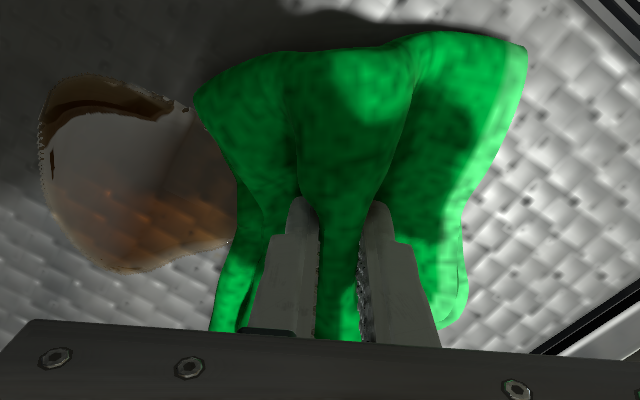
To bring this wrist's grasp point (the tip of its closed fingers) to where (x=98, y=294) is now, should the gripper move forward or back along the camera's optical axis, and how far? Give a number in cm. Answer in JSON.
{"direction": "forward", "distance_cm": 3.3}

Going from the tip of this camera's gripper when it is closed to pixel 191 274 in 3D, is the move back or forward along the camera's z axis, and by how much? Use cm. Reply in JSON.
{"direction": "forward", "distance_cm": 2.7}

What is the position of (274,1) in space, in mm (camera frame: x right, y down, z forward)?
(-15, -64, 143)

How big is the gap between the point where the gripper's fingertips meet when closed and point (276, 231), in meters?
0.02

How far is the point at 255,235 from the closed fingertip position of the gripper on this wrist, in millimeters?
33

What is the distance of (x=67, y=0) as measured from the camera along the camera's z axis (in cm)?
14.5

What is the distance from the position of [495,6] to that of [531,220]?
0.267 ft

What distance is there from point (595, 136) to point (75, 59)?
0.606 ft

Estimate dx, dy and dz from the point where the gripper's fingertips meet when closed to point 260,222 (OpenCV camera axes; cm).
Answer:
(-2.9, 0.0, 0.3)

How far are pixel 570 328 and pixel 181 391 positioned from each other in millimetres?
192

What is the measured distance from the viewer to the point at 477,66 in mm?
133

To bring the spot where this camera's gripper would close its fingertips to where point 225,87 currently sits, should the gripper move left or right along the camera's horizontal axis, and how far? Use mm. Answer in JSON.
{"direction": "left", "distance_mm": 36}

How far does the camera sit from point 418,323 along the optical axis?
100 millimetres

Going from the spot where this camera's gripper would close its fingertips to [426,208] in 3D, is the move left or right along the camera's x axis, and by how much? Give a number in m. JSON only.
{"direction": "right", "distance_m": 0.031}

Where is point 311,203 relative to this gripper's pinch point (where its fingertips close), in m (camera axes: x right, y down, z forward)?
(-0.009, -0.007, -0.031)

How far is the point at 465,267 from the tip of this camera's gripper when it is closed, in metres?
0.06

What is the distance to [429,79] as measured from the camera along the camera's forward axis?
13.6 cm

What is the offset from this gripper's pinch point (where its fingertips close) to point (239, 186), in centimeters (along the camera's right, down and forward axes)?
(-3.7, -1.3, 0.2)

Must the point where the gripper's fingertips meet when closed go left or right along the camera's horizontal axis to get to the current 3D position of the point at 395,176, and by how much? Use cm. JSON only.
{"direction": "right", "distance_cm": 2.0}

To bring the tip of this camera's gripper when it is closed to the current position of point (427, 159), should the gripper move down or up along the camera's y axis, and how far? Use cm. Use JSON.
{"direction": "up", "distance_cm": 2.2}
